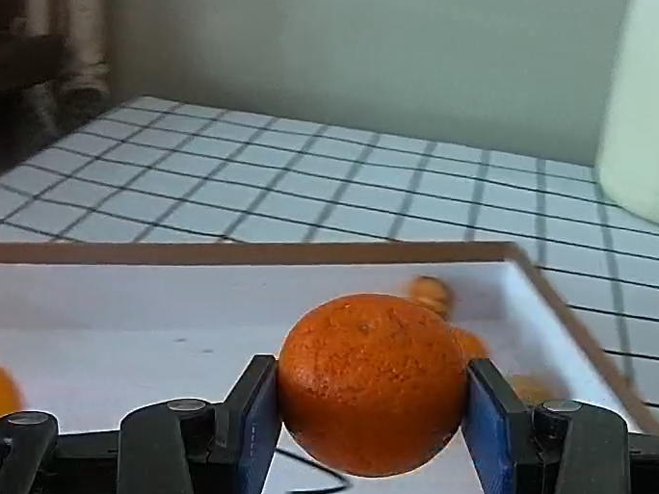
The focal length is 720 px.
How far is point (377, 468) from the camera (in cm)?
12.8
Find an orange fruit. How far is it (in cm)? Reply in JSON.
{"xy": [371, 372], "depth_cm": 12.5}
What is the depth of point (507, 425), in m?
0.103
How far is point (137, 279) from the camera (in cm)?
31.3
